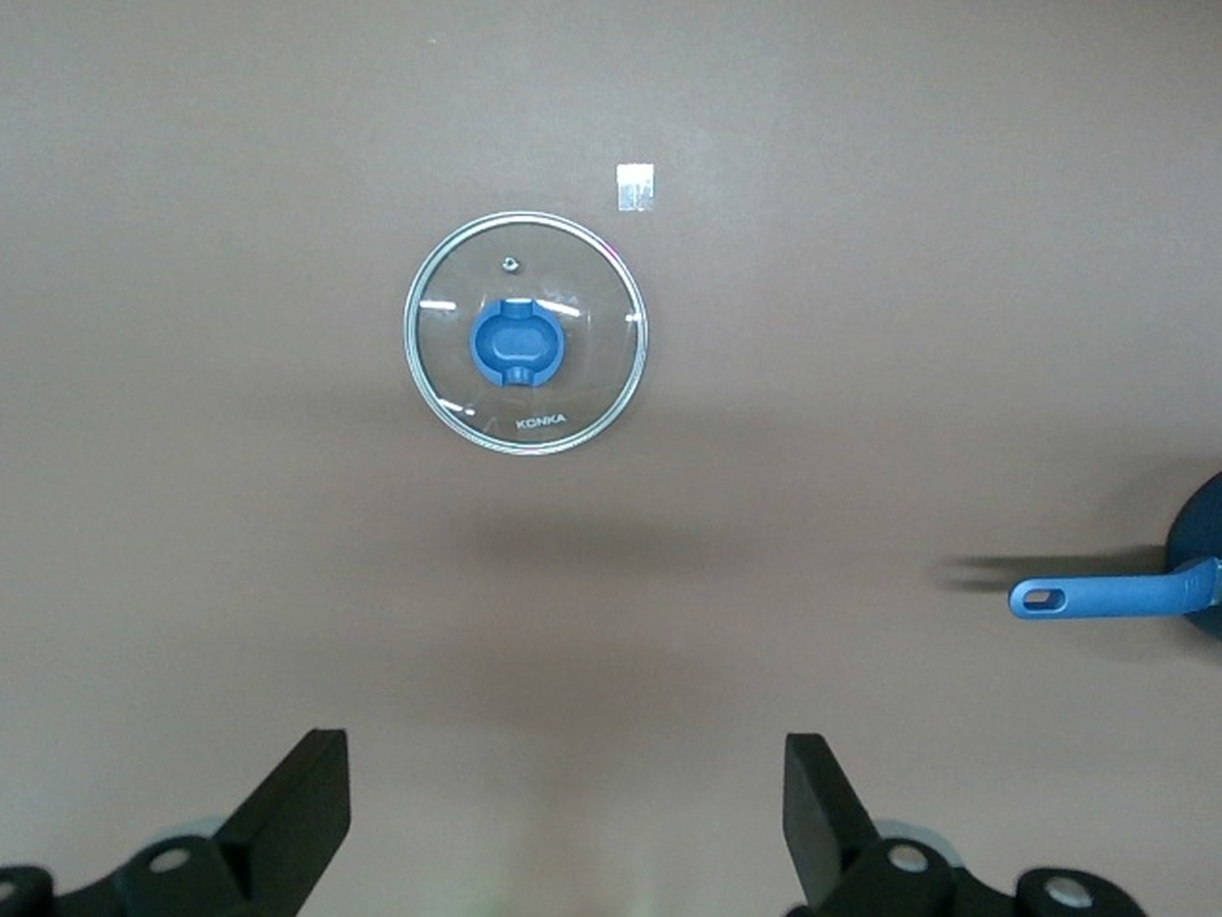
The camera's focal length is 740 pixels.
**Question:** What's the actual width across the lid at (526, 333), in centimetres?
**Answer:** I'd estimate 16.9 centimetres.

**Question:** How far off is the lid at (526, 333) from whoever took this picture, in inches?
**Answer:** Around 18.7 inches.

